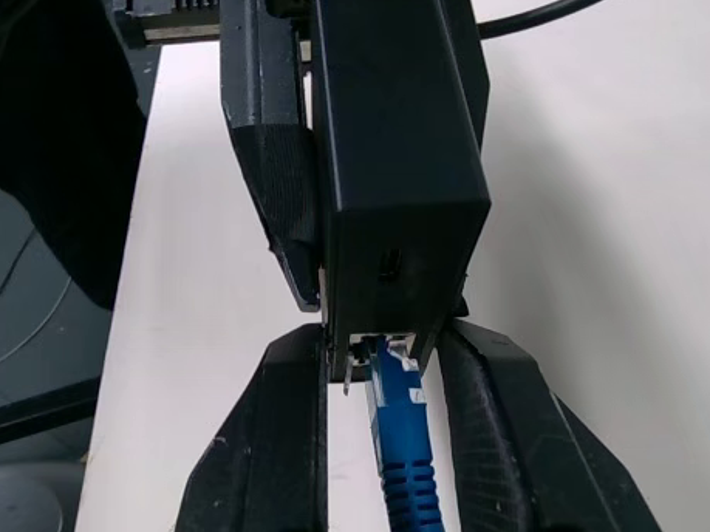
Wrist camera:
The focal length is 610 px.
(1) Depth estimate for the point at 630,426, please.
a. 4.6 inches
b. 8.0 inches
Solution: b. 8.0 inches
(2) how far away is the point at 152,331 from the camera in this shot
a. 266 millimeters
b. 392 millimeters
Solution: a. 266 millimeters
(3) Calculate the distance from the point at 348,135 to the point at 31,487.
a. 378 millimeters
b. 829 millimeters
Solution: a. 378 millimeters
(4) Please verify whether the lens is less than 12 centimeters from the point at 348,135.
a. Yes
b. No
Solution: a. Yes
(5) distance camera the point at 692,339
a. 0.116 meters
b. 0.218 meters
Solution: b. 0.218 meters
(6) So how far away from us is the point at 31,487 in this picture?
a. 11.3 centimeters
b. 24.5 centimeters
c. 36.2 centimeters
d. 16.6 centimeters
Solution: c. 36.2 centimeters
